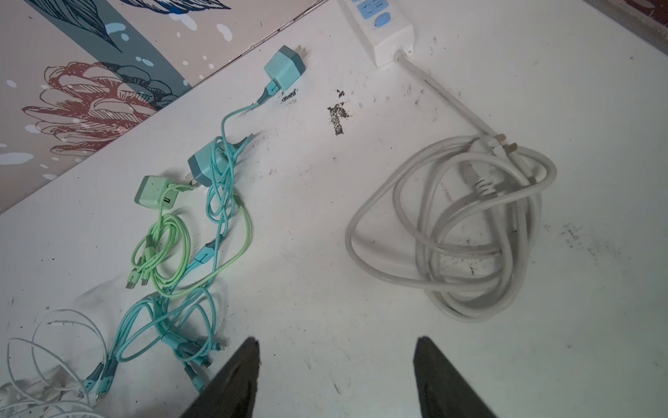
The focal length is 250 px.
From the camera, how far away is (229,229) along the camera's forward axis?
313mm

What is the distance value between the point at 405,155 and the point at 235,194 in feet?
0.708

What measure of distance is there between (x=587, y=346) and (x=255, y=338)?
0.271m

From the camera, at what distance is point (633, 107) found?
207 mm

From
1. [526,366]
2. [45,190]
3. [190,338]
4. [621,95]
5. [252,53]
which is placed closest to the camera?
[526,366]

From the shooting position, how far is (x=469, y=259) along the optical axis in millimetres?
210

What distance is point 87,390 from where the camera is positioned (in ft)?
0.980

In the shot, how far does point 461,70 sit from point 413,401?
0.309 metres

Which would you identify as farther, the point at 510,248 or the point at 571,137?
the point at 571,137

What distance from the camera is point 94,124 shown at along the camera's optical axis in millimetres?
488

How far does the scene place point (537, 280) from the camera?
19.1 centimetres

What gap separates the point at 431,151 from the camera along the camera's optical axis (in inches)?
9.64

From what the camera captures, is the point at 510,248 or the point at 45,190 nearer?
the point at 510,248

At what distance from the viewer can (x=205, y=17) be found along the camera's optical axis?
1.359ft

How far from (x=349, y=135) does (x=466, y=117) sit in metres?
0.127

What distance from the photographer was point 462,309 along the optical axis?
0.647 ft

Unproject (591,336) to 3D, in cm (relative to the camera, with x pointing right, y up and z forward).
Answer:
(18.1, -8.4, 17.1)

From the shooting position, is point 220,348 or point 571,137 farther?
point 220,348

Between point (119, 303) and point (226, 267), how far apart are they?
168mm

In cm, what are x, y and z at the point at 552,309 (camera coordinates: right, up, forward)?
(16.3, -7.0, 18.3)

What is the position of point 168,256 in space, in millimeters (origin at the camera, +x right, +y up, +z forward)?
(-218, -58, 332)

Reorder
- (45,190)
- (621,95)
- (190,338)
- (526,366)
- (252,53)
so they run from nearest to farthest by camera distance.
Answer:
1. (526,366)
2. (621,95)
3. (190,338)
4. (252,53)
5. (45,190)

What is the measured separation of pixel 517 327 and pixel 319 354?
0.535ft
